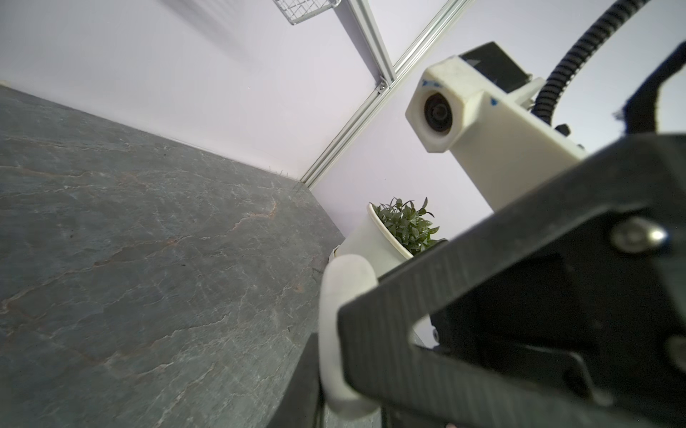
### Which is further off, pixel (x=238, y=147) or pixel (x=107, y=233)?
pixel (x=238, y=147)

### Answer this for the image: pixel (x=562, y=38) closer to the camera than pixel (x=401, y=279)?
no

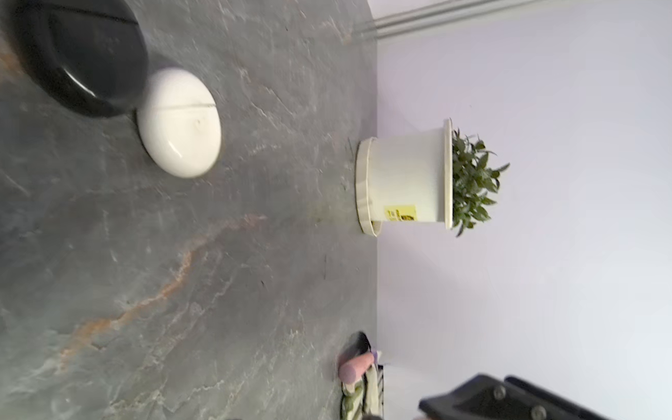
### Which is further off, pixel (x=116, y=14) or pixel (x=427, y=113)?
pixel (x=427, y=113)

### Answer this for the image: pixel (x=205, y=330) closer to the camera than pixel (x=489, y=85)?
yes

